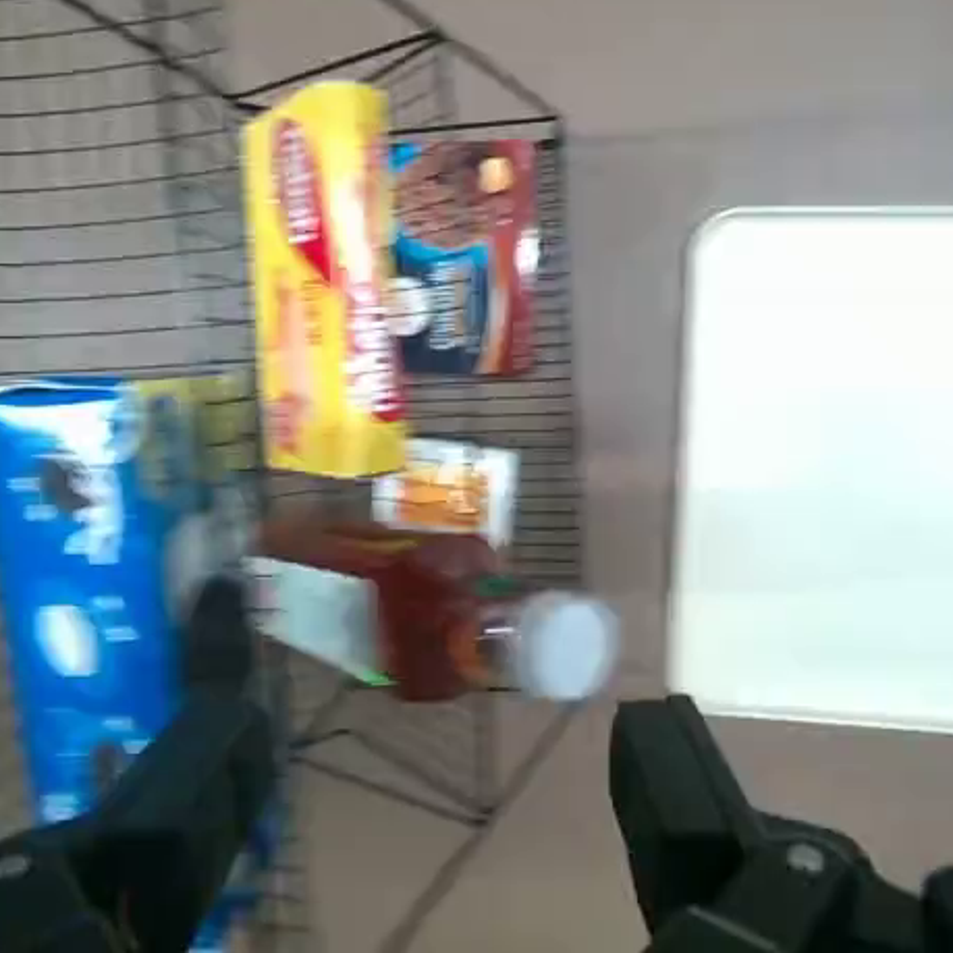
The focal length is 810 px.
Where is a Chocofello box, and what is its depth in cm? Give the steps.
Location: (468, 225)
Edges: (463, 372), (465, 142)
Apparent size = √((465 - 463)² + (372 - 142)²) = 230 px
True size ≈ 15.5 cm
Depth = focal length × true size / apparent size = 810 × 15.5 / 230 = 54.6 cm
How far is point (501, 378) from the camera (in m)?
0.617
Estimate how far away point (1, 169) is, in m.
0.661
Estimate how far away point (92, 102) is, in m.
0.642
